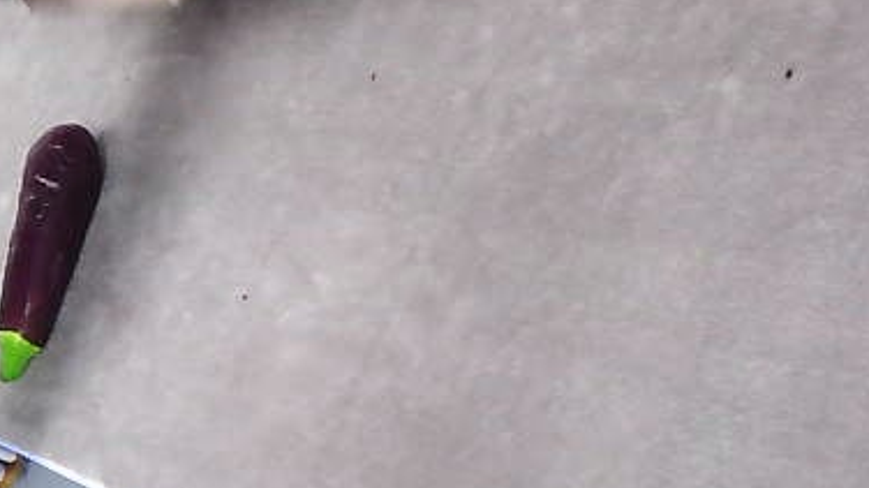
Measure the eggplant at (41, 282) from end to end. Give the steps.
Actual size ≈ 16.0 cm
Edges: (24, 370), (73, 125)
Size in the image = √((73 - 24)² + (370 - 125)²) = 250 px
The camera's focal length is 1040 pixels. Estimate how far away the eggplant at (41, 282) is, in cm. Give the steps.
Depth = focal length × actual size / size in the image = 1040 × 16.0 / 250 = 66.6 cm
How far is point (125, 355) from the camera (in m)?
0.605
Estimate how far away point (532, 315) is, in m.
0.450
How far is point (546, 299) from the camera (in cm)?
44.9
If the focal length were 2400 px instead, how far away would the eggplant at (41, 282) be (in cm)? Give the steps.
Depth = focal length × actual size / size in the image = 2400 × 16.0 / 250 = 153.6 cm
